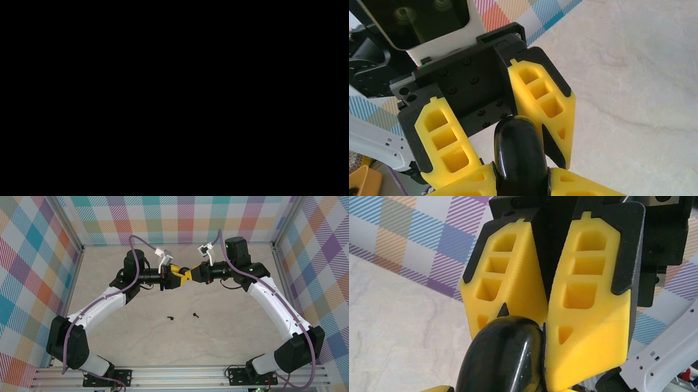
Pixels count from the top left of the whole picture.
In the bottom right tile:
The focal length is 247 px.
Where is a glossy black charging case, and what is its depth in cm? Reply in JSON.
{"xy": [500, 362], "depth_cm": 6.9}
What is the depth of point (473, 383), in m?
0.069
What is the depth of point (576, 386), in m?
0.581
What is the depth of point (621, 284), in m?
0.076
